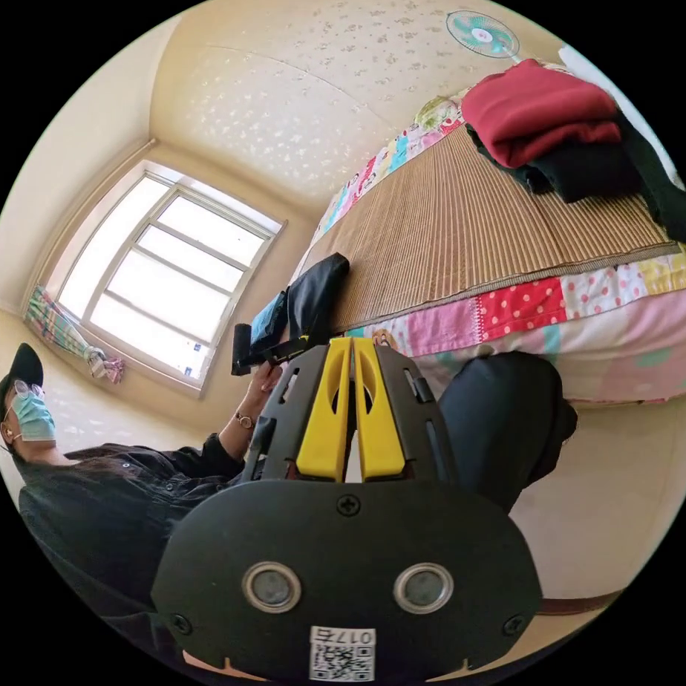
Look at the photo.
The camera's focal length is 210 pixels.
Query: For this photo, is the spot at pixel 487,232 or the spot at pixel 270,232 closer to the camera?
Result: The nearer one is the spot at pixel 487,232.
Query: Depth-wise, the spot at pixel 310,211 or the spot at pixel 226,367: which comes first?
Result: The spot at pixel 226,367, by the look of it.
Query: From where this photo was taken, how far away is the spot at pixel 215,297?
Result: Roughly 5.5 feet.
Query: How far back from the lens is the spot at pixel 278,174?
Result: Maybe 5.1 feet.
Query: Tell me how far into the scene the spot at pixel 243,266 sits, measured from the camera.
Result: The depth is 6.0 feet.
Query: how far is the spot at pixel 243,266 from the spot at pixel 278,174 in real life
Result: Roughly 3.2 feet.
